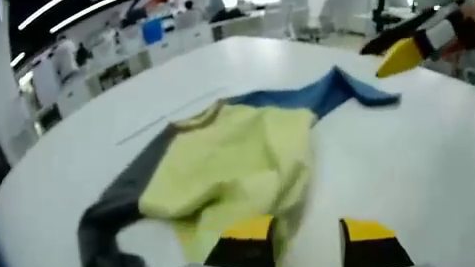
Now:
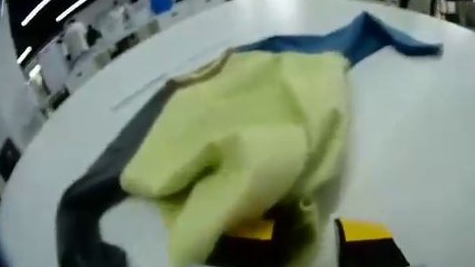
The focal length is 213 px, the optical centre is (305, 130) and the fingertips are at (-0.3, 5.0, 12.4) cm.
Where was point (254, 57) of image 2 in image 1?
[242, 111]
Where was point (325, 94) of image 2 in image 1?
[294, 148]
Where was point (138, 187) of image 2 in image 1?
[155, 211]
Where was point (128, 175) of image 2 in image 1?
[145, 202]
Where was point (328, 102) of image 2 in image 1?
[295, 154]
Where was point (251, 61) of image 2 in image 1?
[239, 115]
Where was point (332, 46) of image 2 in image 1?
[304, 103]
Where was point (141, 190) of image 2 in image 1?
[158, 213]
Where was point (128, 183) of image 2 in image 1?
[146, 208]
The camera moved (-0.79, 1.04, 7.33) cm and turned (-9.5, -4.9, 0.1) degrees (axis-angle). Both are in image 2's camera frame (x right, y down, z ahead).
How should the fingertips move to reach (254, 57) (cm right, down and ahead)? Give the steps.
In image 1: (242, 111)
Lens distortion: too large to triangulate
Depth by eye ≈ 28.5 cm
Right of the camera ≈ -7.3 cm
Down from the camera ≈ -10.3 cm
From the fingertips = (right, down, depth) - fingertips = (-7.3, -10.3, 28.5) - (-0.3, 5.0, 12.4) = (-7.0, -15.3, 16.1) cm
Would the fingertips close on that exact spot? no
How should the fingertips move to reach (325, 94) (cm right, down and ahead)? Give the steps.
In image 1: (294, 148)
Lens distortion: small
Corrected for the turn = (294, 148) rotated by (9.5, 4.9, -0.1) degrees = (312, 113)
Parallax in y = 113 - 94 = 19 px
Pixels from centre = 113 - 130 = -17 px
Depth = (focal length · move down - pixels from centre · move ahead) / parallax = (213 · 1.04 - (-17) · 7.33) / 19 = (221.52 - (-124.61)) / 19 = 346.13 / 19 = 18.2 cm
Right of the camera = (x - centre x) · depth / focal length = (325 - 305) · 18.2 / 213 = 1.7 cm
Down from the camera = (y - centre y) · depth / focal length = (94 - 130) · 18.2 / 213 = -3.1 cm
From the fingertips = (right, down, depth) - fingertips = (1.7, -3.1, 18.2) - (-0.3, 5.0, 12.4) = (2.0, -8.1, 5.8) cm
Would the fingertips close on that exact spot? no
